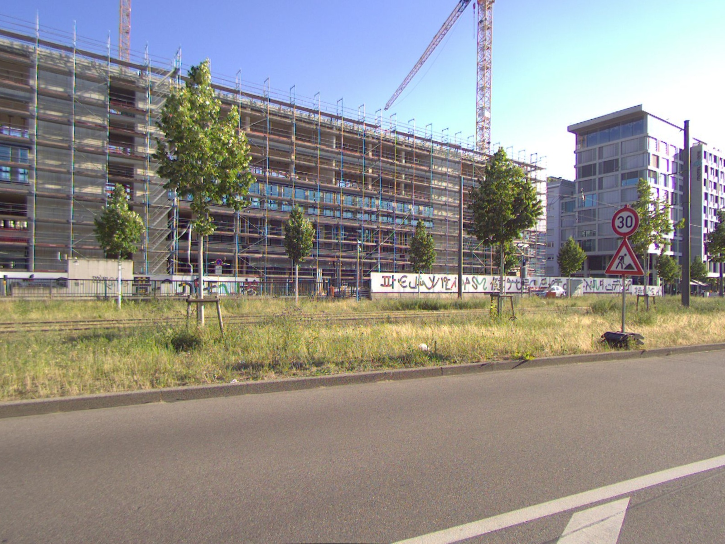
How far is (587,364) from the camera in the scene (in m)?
7.85

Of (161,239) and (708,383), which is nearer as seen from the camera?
(708,383)

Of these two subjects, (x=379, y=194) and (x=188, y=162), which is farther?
(x=379, y=194)

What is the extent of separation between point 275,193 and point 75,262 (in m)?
20.3

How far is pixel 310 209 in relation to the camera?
50391 mm

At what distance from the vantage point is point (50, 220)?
36488 millimetres

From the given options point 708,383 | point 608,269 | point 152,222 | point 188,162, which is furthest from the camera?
point 152,222

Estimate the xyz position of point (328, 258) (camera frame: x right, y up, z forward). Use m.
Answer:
(-4.09, 1.50, 52.49)

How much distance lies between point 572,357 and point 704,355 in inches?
123

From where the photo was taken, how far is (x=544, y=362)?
309 inches

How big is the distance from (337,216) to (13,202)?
1298 inches

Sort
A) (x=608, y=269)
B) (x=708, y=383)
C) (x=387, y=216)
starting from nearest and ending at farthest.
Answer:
(x=708, y=383)
(x=608, y=269)
(x=387, y=216)

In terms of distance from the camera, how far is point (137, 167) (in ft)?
133

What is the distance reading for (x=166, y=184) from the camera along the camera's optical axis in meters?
9.38

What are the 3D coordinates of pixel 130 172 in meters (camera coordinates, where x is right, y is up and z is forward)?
(-23.25, 9.55, 43.51)

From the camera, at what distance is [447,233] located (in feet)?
212

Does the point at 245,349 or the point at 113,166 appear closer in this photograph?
the point at 245,349

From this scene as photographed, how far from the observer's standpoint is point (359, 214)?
54.6m

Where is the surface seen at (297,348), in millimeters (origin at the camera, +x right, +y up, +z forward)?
(-1136, -1269, 7671)

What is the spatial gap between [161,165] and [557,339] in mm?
9099

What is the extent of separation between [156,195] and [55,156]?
848 centimetres

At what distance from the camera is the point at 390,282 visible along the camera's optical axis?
49.3m

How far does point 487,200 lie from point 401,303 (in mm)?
12341
